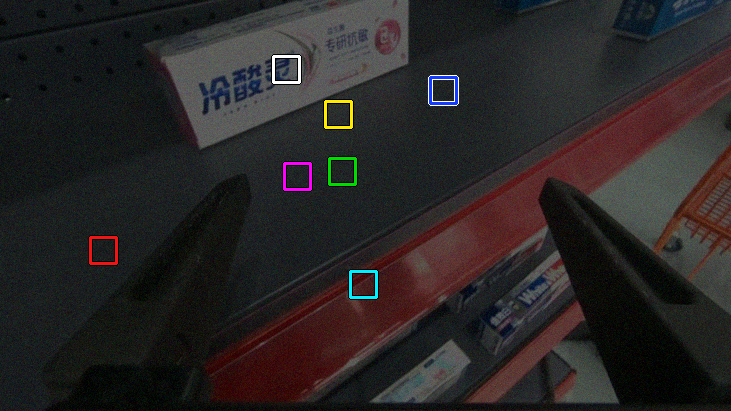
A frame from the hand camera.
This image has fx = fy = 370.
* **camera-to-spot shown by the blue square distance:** 28.3 cm
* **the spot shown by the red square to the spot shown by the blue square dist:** 24.1 cm
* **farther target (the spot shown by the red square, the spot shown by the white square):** the spot shown by the white square
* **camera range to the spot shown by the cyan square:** 17.7 cm
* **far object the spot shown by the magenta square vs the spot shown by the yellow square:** the spot shown by the yellow square
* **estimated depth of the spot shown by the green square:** 22.0 cm
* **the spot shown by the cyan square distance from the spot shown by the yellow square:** 13.8 cm
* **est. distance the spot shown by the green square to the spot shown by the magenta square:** 2.6 cm
